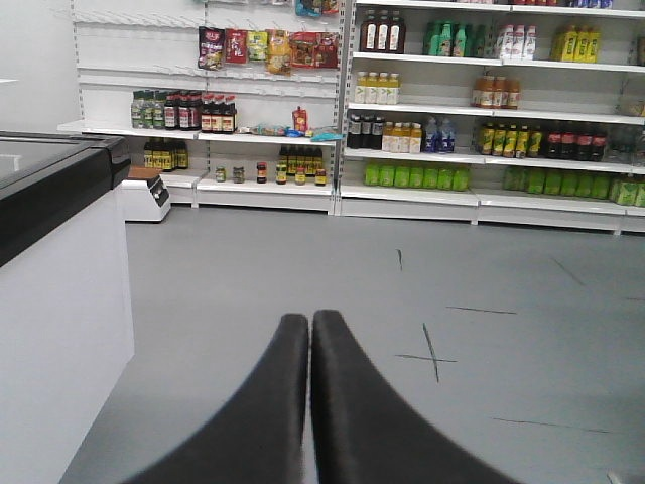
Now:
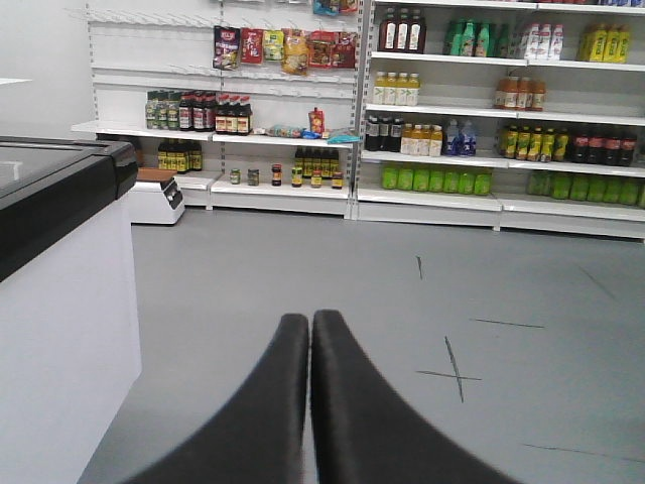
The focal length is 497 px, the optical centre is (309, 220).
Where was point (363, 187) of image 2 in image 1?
[346, 183]
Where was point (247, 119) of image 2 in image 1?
[232, 118]
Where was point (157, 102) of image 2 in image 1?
[143, 101]
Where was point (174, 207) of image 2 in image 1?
[161, 204]
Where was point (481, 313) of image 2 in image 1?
[457, 301]
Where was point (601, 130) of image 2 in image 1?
[573, 127]
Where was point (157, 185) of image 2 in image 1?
[144, 182]
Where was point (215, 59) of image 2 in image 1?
[200, 60]
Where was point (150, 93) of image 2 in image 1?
[136, 92]
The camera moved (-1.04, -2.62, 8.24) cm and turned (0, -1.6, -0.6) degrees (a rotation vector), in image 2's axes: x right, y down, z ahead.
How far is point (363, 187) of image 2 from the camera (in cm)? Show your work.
Match in image 1: (346, 183)
Lens distortion: small
With the camera's turn undone = (346, 183) rotated by (0, 1.6, 0.6) degrees = (360, 183)
Disparity in y = 183 - 187 = -4 px, too small to triangulate
Estimated depth: about 342.3 cm
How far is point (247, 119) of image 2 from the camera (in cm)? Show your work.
Match in image 1: (232, 118)
Lens distortion: small
With the camera's turn undone = (232, 118) rotated by (0, 1.6, 0.6) degrees = (247, 118)
Disparity in y = 118 - 119 = -1 px, too small to triangulate
Estimated depth: about 318.5 cm
